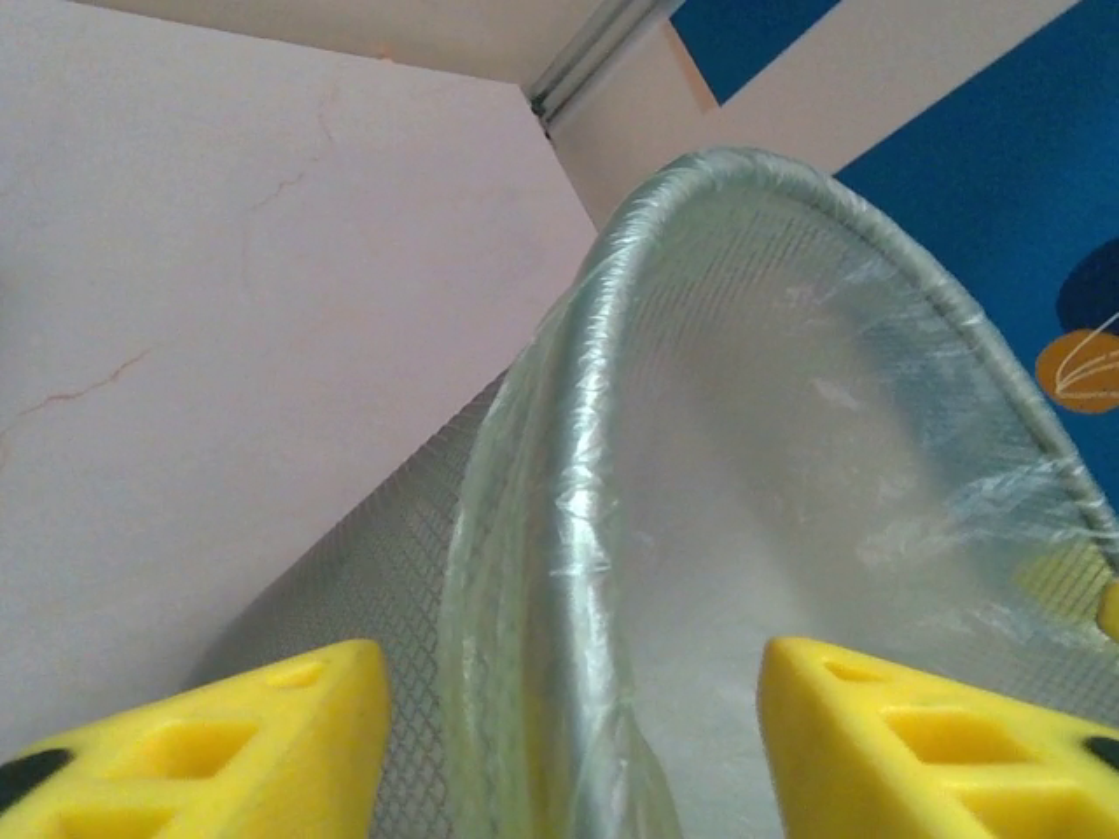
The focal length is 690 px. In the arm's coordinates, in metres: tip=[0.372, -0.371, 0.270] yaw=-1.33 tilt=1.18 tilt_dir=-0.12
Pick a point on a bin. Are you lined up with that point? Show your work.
Bin: at (577, 526)
Going straight down, the gripper lands at: (134, 809)
Offset right in the image ≈ -0.010 m, after correcting for the viewing angle (in raw pixels, the point is right of the landing spot)
Offset up in the image ≈ 0.015 m
Image right, in the arm's axes = (cos(yaw), sin(yaw)) = (cos(-1.33), sin(-1.33)) = (0.238, -0.971)
Image up, in the arm's axes = (-sin(yaw), cos(yaw)) = (0.971, 0.238)
Move = offset right × image right + offset up × image up = -0.010 × (0.238, -0.971) + 0.015 × (0.971, 0.238) = (0.012, 0.013) m
New position = tip + move = (0.372, -0.371) + (0.012, 0.013) = (0.384, -0.358) m
Length of the move = √(0.012² + 0.013²) = 0.018 m
Lined up (within 0.02 m)? 0.018 < 0.02, so yes
